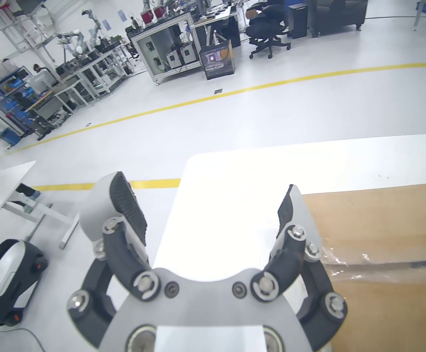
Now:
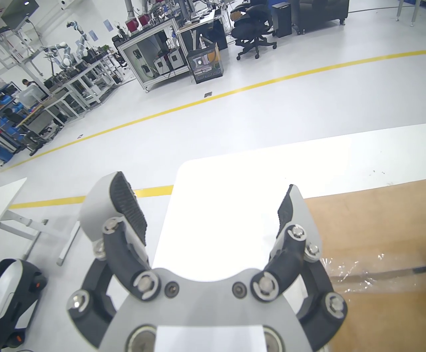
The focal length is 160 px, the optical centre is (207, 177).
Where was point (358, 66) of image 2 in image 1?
[371, 73]
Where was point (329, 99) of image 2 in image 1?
[340, 104]
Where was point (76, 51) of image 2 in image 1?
[89, 40]
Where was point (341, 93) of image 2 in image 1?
[353, 99]
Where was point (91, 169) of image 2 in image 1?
[97, 157]
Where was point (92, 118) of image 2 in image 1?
[101, 107]
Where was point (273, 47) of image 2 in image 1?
[287, 48]
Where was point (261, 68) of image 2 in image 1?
[273, 68]
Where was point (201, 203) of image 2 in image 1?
[208, 195]
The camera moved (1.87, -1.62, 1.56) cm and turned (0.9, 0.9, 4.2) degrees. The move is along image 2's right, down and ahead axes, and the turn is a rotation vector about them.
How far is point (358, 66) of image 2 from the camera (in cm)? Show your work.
In image 1: (371, 73)
Lens distortion: too large to triangulate
Depth ≈ 158.8 cm
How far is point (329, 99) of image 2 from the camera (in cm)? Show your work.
In image 1: (340, 104)
Lens distortion: too large to triangulate
Depth ≈ 145.6 cm
